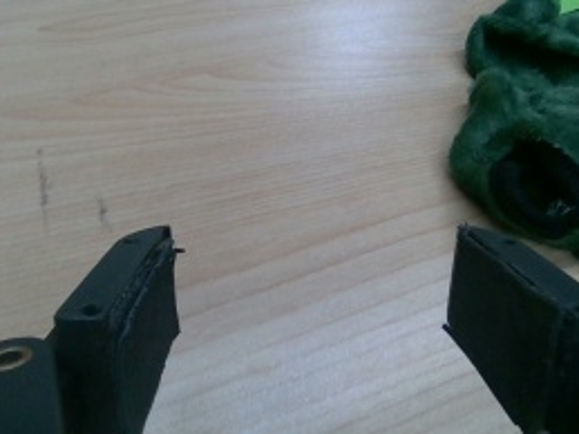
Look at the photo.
Question: Guess how far pixel (83, 59) is from the lens.
Answer: It's roughly 22.9 cm from the lens.

Question: Estimate how far from the lens pixel (19, 206) is.
Answer: Roughly 18.1 cm.

Question: From the viewpoint of this shot, is pixel (182, 282) under 39 cm away?
Answer: yes

